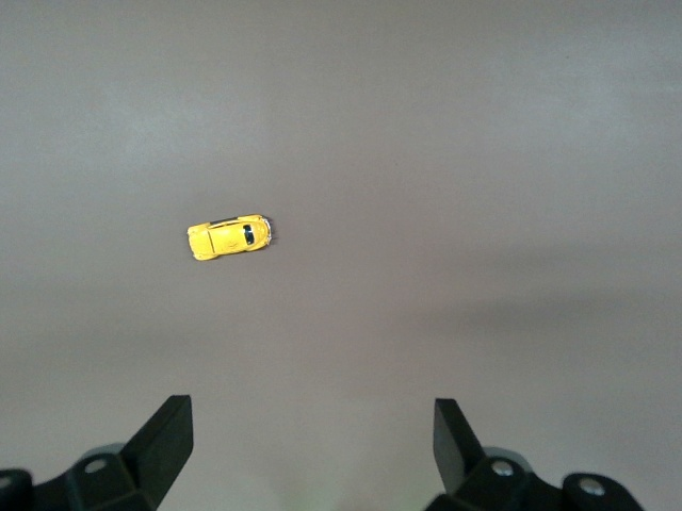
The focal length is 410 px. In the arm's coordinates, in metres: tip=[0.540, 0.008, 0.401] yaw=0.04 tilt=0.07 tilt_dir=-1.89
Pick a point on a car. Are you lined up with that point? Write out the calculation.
Car: pixel (229, 240)
Spot straight below the gripper: (339, 248)
Error right in the image ≈ -0.137 m
Error up in the image ≈ 0.019 m
Image right, in the arm's axes = (cos(yaw), sin(yaw)) = (cos(0.04), sin(0.04)) = (0.999, 0.040)
Image up, in the arm's axes = (-sin(yaw), cos(yaw)) = (-0.040, 0.999)
Move = error right · image right + error up · image up = -0.137 · (0.999, 0.040) + 0.019 · (-0.040, 0.999) = (-0.138, 0.014) m
Target = tip + move = (0.540, 0.008) + (-0.138, 0.014) = (0.402, 0.022) m
Length of the move = √((-0.138)² + 0.014²) = 0.139 m
Lined up (within 0.02 m)? 0.139 ≥ 0.02, so no
